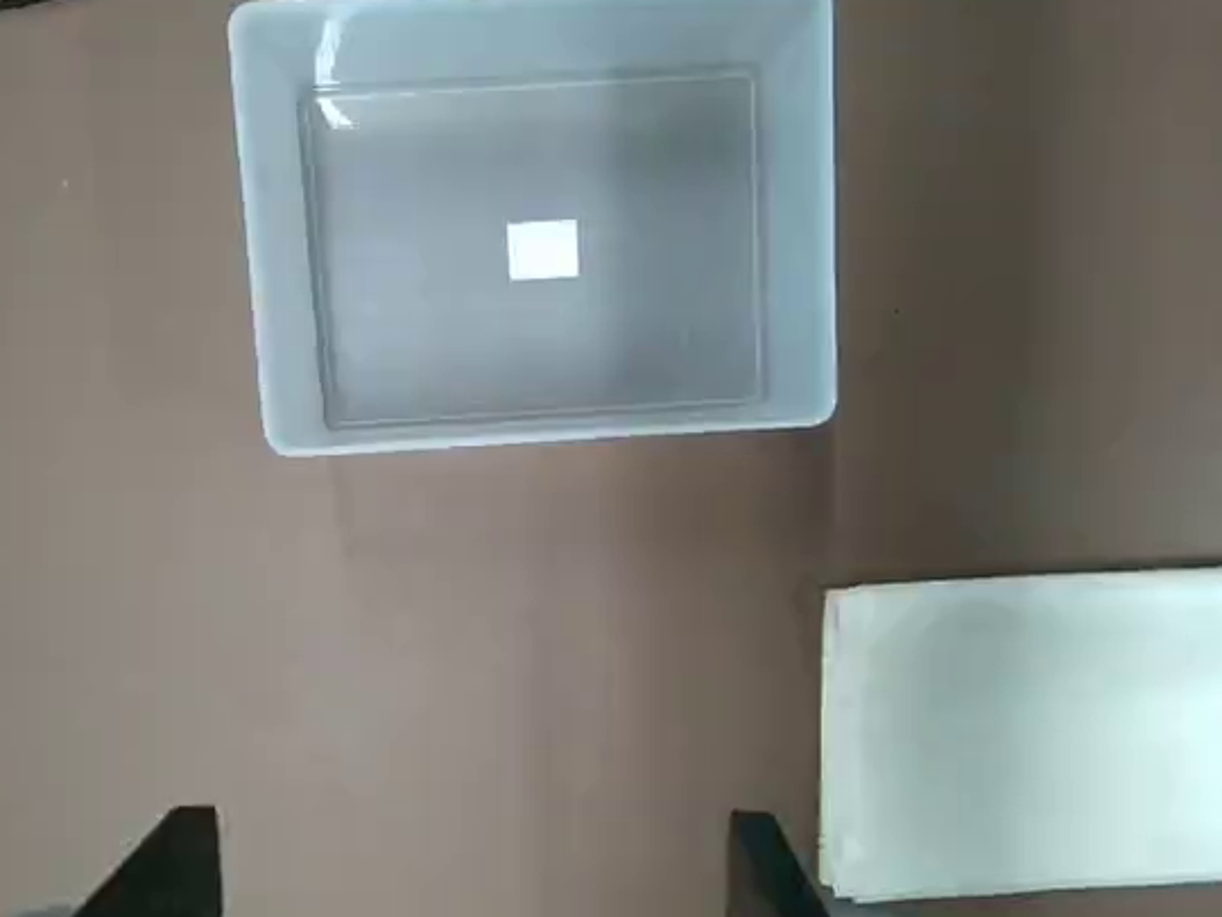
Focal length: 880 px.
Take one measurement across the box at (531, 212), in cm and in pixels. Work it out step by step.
Actual span ~ 32.8 cm
Opposite edges: (247, 229), (832, 196)
Apparent span = sqrt((832 - 247)**2 + (229 - 196)**2) = 586 px
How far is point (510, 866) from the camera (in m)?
0.635
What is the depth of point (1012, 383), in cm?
59.1
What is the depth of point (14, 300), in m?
0.580
